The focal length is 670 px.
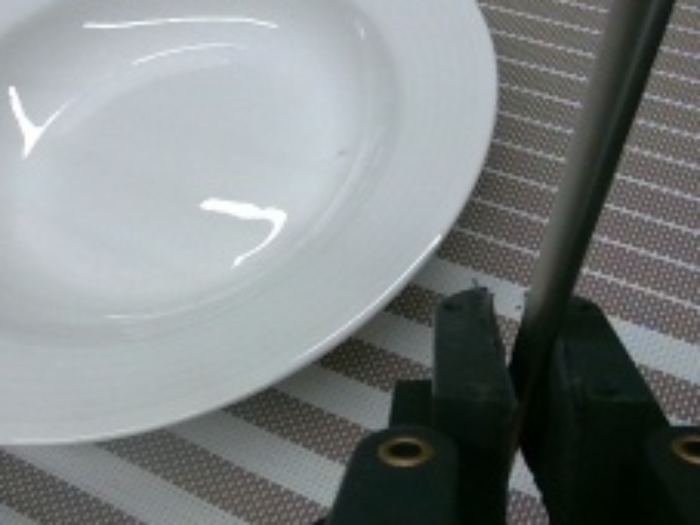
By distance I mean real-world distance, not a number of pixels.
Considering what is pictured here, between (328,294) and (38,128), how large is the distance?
0.469 feet

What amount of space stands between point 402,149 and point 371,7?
0.06 m

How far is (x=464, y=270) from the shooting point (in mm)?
201

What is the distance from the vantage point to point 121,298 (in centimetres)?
20.9

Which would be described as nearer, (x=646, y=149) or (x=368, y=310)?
(x=368, y=310)

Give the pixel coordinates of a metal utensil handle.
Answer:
(593,146)

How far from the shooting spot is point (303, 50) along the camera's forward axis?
9.74 inches

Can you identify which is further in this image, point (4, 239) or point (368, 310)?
point (4, 239)

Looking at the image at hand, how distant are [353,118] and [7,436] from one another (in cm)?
13.4

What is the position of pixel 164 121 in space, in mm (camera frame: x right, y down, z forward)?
(-63, -48, 247)

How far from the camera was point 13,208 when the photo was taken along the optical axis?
0.772 feet

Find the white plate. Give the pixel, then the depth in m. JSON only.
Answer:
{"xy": [124, 162], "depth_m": 0.240}

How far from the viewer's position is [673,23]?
24.1cm

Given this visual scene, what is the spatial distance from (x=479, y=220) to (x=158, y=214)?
0.10 m

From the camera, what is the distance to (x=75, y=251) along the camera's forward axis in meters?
0.22

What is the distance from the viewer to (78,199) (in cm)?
23.5

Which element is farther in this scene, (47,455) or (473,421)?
(47,455)

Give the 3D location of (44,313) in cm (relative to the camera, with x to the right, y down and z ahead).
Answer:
(-8.5, 1.5, 20.4)

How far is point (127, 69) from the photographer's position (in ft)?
0.86
